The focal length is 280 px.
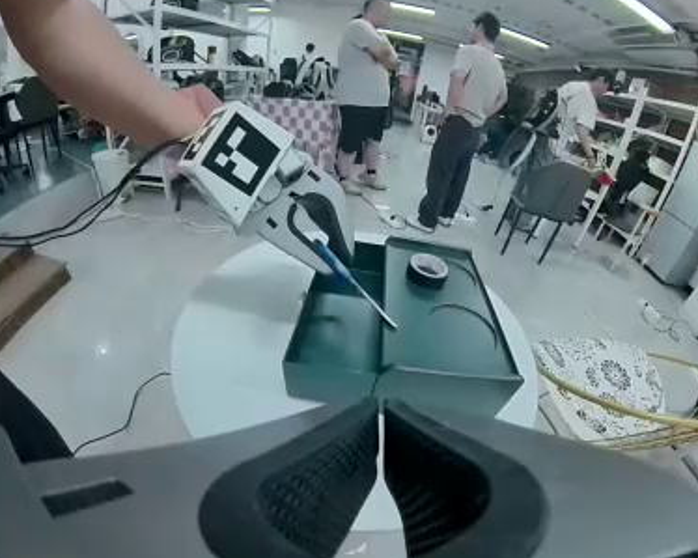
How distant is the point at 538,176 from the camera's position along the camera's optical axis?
1874 millimetres

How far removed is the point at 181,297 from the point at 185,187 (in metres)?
1.920

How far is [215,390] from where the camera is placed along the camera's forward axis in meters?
0.371

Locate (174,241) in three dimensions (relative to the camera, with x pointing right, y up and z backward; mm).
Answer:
(-1465, 285, -2189)

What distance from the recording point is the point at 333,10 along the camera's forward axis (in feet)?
16.820

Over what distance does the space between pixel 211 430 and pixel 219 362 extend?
10.8cm

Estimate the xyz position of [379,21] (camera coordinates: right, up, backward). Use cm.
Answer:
(23.1, 236.9, -199.2)

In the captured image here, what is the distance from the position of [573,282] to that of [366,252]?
2.820 m

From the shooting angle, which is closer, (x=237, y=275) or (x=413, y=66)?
(x=237, y=275)

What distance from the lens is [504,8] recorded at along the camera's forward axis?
372.9cm

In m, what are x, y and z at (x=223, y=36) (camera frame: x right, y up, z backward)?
(-2.151, 3.821, -3.458)

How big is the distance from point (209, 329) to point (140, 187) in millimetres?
3530

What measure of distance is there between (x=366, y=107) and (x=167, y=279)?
236.8 cm

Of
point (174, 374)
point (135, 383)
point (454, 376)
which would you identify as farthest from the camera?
point (135, 383)

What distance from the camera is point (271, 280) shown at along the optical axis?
22.30 inches

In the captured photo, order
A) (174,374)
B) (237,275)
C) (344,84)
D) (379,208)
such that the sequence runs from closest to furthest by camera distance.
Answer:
(174,374) → (237,275) → (344,84) → (379,208)

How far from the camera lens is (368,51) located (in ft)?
6.844

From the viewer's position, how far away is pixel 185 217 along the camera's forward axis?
2.499 metres

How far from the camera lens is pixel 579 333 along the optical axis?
178.0 cm

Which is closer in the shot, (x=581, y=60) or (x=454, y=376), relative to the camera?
(x=454, y=376)

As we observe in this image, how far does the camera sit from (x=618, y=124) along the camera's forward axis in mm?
3166

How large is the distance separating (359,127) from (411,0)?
5.282 metres

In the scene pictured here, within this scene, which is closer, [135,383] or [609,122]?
[135,383]
